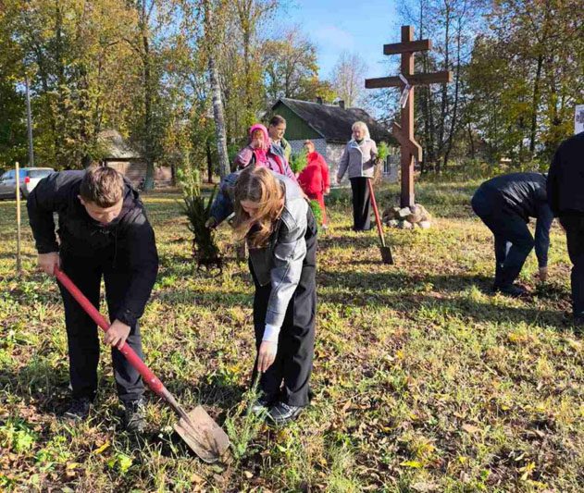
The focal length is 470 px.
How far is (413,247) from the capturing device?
22.2ft

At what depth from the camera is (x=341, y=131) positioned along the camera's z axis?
2886 centimetres

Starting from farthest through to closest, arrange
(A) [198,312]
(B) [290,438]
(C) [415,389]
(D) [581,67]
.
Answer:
(D) [581,67]
(A) [198,312]
(C) [415,389]
(B) [290,438]

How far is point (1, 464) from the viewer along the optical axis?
96.7 inches

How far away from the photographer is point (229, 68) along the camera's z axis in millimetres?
23188

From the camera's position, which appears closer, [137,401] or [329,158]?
[137,401]

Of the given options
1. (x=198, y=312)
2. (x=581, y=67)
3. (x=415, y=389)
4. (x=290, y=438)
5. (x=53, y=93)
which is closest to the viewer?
(x=290, y=438)

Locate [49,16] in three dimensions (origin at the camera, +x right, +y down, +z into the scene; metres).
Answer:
(-12.19, -11.59, 23.83)

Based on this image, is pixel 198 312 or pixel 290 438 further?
pixel 198 312

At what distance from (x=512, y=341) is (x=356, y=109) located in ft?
109

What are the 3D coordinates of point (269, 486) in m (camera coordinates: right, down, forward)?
(-0.11, 1.20, 2.37)

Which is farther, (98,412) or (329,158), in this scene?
(329,158)

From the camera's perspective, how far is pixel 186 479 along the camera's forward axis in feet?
7.85

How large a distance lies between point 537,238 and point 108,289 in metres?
3.98

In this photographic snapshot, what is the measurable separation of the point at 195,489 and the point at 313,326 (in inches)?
40.7

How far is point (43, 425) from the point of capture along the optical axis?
9.15ft

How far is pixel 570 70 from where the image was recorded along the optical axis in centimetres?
1595

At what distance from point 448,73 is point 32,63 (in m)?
25.5

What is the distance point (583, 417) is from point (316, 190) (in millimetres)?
5678

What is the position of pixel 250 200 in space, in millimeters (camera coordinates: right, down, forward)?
(-191, -212, 2172)

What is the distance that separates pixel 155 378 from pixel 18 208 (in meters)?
4.33

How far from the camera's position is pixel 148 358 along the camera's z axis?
11.5ft

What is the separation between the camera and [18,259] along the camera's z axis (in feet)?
19.1
